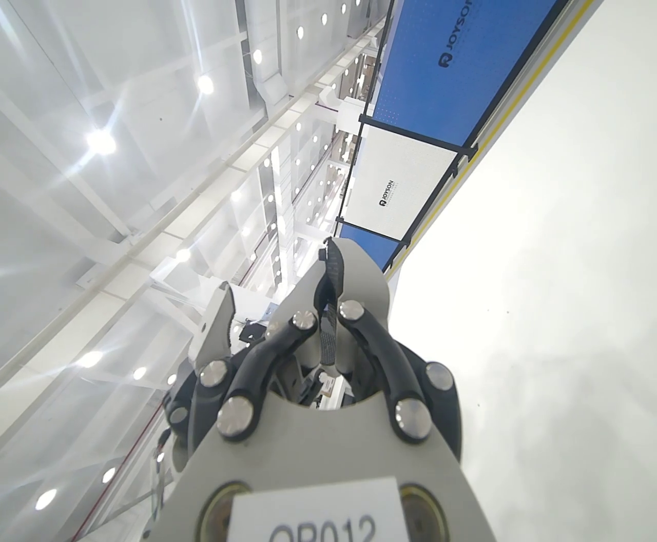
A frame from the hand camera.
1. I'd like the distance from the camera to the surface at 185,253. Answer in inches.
249.9 in
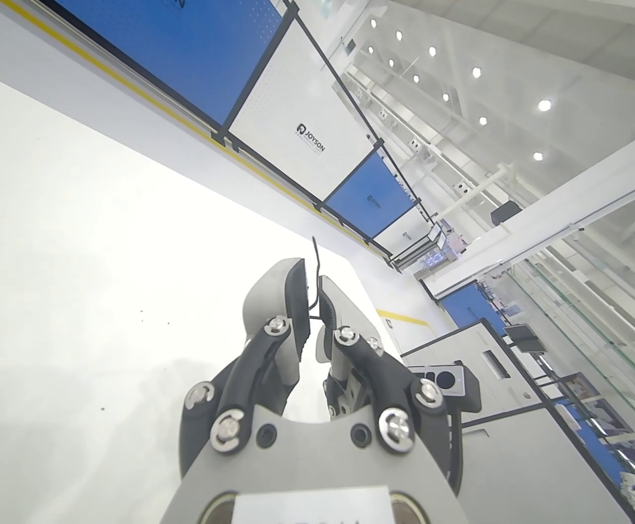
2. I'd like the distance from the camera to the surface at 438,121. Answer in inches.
210.5 in
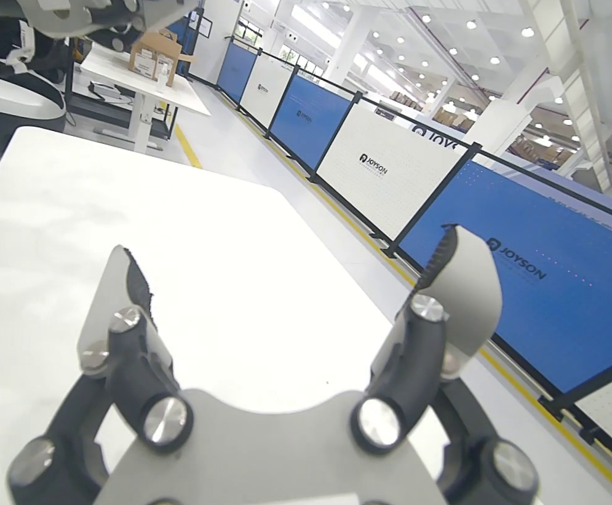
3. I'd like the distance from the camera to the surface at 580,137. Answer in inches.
196.9 in
